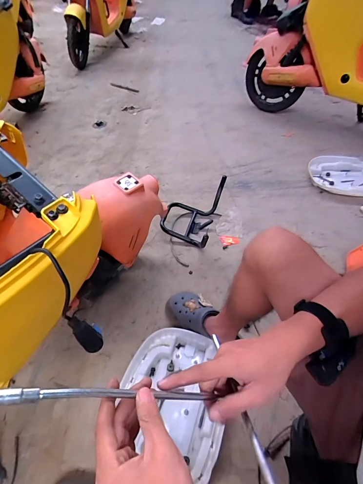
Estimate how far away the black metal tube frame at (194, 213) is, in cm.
111.9
